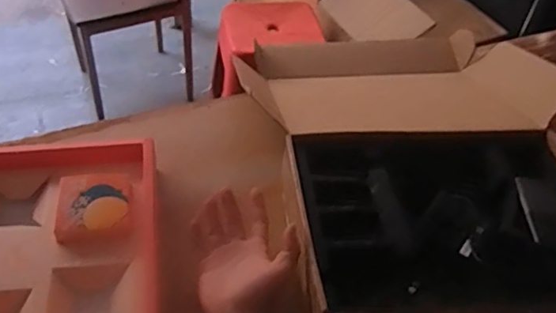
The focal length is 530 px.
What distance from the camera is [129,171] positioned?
2.223 ft

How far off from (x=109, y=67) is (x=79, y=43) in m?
0.51

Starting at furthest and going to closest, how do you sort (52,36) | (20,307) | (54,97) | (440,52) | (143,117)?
1. (52,36)
2. (54,97)
3. (440,52)
4. (143,117)
5. (20,307)

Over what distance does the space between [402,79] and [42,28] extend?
6.350 feet

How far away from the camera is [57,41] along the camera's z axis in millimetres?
2281

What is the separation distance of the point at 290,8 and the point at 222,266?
1.25m

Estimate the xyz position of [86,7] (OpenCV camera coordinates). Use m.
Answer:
(-0.641, -0.498, 1.711)

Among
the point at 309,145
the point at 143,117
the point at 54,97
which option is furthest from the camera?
the point at 54,97

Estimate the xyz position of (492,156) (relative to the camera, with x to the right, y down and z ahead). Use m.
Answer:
(0.278, 0.001, 0.723)

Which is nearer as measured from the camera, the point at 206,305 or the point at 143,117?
the point at 206,305

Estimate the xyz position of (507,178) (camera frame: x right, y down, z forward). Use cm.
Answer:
(29.0, 2.8, 70.5)

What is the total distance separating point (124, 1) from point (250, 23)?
0.46m

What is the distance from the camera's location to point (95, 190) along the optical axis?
2.098 feet

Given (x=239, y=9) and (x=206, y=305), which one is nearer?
(x=206, y=305)

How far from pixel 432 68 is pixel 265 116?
37.5 centimetres

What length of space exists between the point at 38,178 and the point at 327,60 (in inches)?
22.89

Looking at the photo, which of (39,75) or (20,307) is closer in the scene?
(20,307)

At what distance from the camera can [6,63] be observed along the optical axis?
2192 mm

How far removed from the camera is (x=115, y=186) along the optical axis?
653 millimetres

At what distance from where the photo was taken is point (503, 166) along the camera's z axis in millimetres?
715

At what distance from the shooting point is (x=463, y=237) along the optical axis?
25.30 inches

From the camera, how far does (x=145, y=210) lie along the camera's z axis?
64.4cm

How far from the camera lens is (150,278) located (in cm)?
56.5
